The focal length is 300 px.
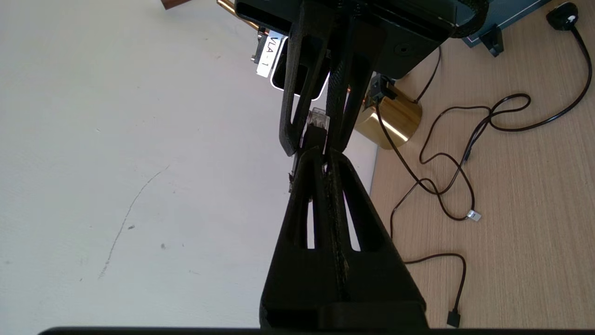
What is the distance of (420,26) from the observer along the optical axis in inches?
6.33

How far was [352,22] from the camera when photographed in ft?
0.503

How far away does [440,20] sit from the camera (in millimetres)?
158

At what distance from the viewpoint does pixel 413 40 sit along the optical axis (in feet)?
0.542

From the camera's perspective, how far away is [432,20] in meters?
0.158

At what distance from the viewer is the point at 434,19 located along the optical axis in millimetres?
158
